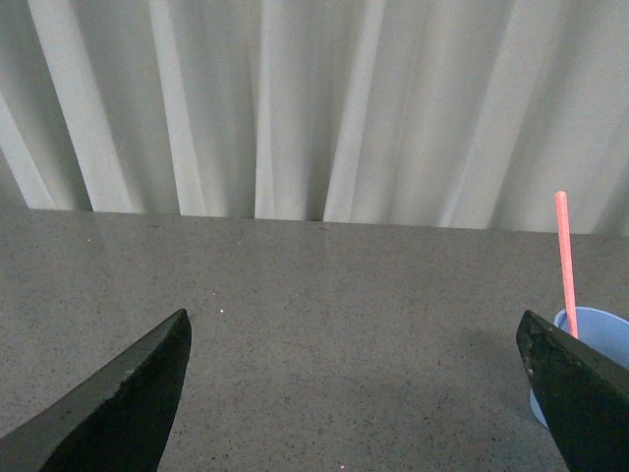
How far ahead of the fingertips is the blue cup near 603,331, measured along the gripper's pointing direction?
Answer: Approximately 18.4cm.
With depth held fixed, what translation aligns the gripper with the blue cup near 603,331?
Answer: 25.2cm right and 17.5cm down.
